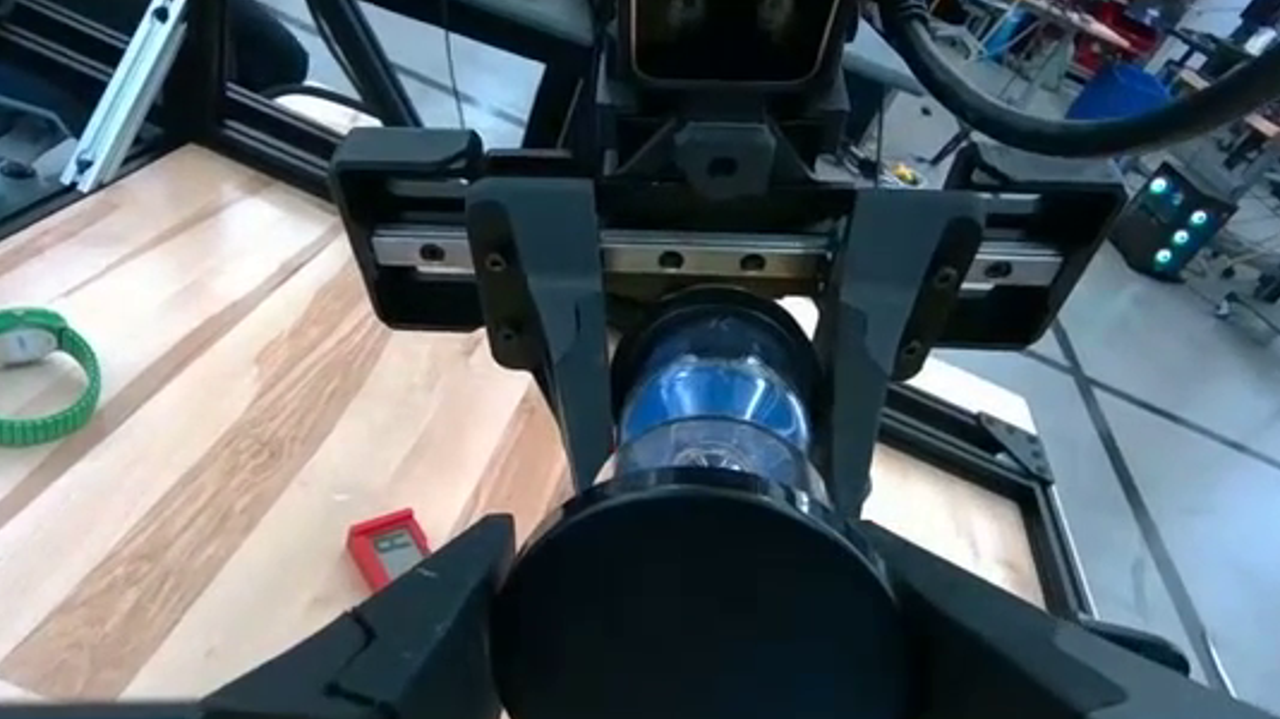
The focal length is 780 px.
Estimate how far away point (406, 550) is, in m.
0.394
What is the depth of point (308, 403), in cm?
45.5
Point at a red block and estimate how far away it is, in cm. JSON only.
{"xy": [387, 547], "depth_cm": 39.1}
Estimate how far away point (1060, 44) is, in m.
5.572
